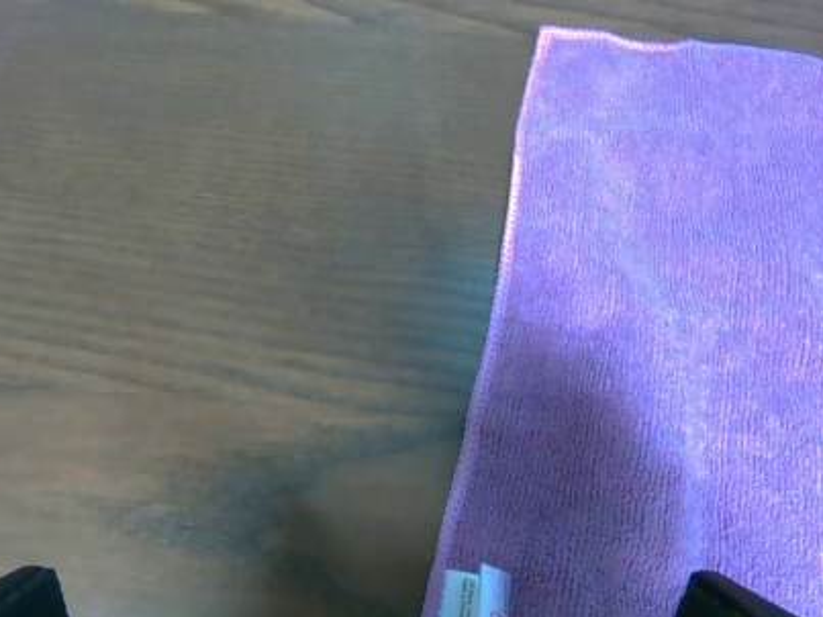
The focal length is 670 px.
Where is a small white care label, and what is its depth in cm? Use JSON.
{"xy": [474, 595], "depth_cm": 18.8}
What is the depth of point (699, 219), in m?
0.246
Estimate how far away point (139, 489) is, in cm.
19.9
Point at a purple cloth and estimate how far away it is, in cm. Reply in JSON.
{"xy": [742, 415], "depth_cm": 21.3}
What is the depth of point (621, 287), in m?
0.233
